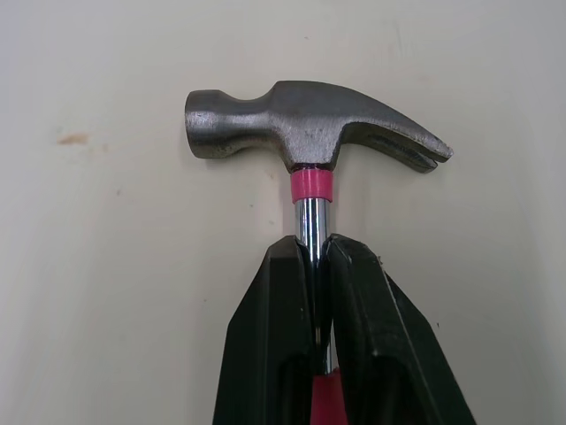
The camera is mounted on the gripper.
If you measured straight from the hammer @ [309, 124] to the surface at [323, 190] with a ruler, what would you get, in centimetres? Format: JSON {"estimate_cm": 1.9}
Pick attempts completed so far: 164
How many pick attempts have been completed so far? So far, 164 pick attempts have been completed.
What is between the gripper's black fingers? The shiny metal handle of a hammer is between the gripper's fingers.
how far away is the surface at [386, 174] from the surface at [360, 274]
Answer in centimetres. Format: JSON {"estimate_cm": 4.6}
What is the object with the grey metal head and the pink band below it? A claw hammer.
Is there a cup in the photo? No, there isn't.
